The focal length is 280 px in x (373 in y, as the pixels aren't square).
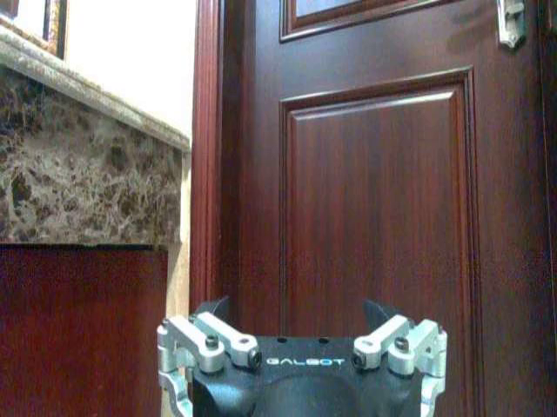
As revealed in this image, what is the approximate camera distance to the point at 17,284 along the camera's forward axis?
0.434 metres

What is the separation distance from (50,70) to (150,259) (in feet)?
1.187

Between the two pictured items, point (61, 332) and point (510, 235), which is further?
point (510, 235)

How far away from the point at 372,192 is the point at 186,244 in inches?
18.74

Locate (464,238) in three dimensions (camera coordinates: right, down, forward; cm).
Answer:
(40.0, 4.3, 61.6)

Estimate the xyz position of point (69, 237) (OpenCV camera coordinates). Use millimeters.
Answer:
(-356, 32, 470)

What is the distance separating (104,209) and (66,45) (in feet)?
1.784

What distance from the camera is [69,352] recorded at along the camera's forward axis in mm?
509

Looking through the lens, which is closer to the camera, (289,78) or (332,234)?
(332,234)

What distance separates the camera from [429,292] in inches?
24.92

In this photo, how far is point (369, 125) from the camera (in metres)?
0.701

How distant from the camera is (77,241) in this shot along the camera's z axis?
482 millimetres

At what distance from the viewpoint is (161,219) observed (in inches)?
26.30

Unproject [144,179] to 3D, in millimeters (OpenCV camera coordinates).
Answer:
(-302, -55, 621)

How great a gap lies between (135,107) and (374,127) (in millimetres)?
537

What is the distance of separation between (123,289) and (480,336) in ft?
2.529

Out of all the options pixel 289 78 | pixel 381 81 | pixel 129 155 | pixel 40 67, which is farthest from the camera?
pixel 289 78

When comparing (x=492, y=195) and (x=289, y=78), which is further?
(x=289, y=78)

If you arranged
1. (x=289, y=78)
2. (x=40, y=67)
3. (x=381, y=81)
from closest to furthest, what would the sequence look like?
(x=40, y=67) → (x=381, y=81) → (x=289, y=78)

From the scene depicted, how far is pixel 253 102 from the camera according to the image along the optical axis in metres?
0.812

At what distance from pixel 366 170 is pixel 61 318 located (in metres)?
0.667

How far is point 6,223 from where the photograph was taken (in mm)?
393

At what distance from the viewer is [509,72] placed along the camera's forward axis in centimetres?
60.6
